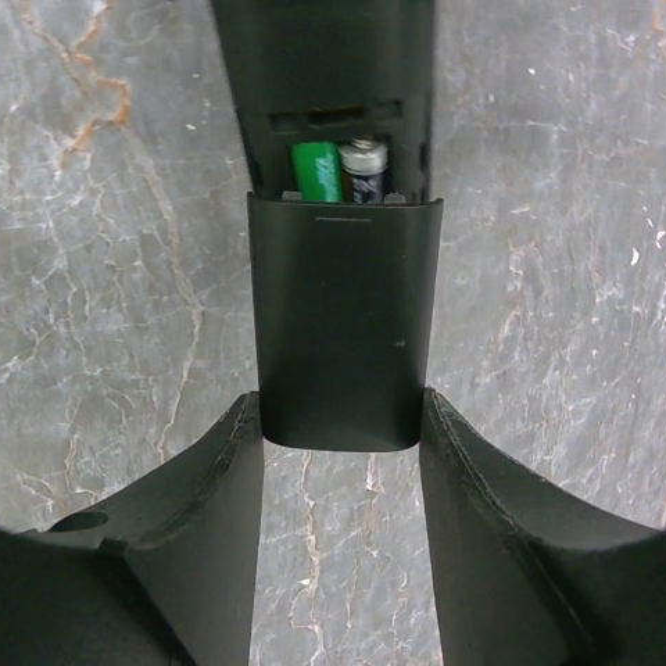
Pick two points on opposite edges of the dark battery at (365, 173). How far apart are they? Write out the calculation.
True size ≈ 1.3 cm
Edge pixels: (361, 137), (369, 203)
Size in the image = √((369 − 361)² + (203 − 137)²) = 66 px
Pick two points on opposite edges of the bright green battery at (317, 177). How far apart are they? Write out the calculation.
True size ≈ 1.1 cm
Edge pixels: (314, 143), (319, 200)
Size in the image = √((319 − 314)² + (200 − 143)²) = 57 px
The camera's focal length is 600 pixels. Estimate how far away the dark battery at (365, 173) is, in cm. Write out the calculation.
Depth = focal length × true size ÷ size in the image = 600 × 1.3 ÷ 66 = 11.8 cm
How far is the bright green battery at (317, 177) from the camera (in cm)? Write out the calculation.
Depth = focal length × true size ÷ size in the image = 600 × 1.1 ÷ 57 = 11.6 cm
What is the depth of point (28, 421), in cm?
21.6
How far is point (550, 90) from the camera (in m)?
0.286
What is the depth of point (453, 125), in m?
0.264
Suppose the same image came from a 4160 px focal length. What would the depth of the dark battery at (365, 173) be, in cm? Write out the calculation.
Depth = focal length × true size ÷ size in the image = 4160 × 1.3 ÷ 66 = 81.9 cm
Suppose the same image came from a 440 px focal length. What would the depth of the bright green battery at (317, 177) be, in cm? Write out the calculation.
Depth = focal length × true size ÷ size in the image = 440 × 1.1 ÷ 57 = 8.5 cm
